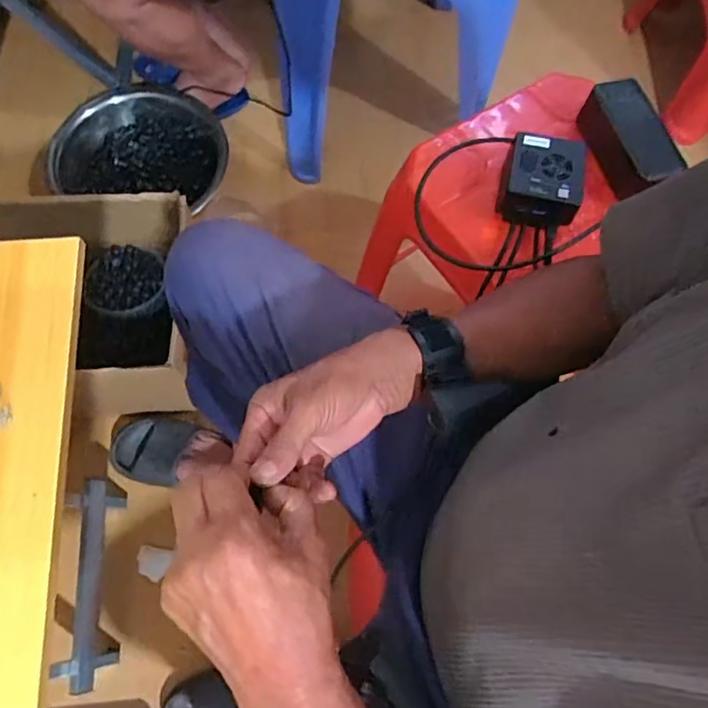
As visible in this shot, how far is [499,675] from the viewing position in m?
0.32

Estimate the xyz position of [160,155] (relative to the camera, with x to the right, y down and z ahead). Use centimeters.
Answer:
(-35.2, -36.2, 103.0)

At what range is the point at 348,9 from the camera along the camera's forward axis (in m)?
1.22

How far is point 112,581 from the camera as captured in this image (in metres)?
0.84

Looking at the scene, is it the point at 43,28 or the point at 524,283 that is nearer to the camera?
the point at 524,283

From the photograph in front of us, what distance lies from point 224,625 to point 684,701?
20.6 centimetres

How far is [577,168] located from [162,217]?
1.966ft

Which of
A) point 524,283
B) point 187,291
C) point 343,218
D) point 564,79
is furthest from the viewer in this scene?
point 343,218

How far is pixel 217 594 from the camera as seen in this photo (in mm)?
284

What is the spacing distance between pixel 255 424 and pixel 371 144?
0.87 metres

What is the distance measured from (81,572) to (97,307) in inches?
15.63

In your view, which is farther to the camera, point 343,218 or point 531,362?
point 343,218

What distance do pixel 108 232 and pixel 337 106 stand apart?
0.49m

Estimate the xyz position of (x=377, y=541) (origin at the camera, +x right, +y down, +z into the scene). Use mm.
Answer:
(23, 180, 543)

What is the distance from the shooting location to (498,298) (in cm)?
44.6

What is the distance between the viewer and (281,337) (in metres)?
0.53

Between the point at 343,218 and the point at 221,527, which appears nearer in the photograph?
the point at 221,527

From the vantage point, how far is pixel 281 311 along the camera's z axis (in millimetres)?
528

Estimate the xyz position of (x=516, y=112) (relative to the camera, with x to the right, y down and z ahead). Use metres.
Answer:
(0.177, -0.263, 0.615)

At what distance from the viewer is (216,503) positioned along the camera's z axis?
1.002 feet

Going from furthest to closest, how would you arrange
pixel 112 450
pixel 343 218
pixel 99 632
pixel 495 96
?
pixel 495 96
pixel 343 218
pixel 112 450
pixel 99 632

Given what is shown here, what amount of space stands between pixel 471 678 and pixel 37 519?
34.1cm

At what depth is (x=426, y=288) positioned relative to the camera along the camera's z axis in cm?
101.2
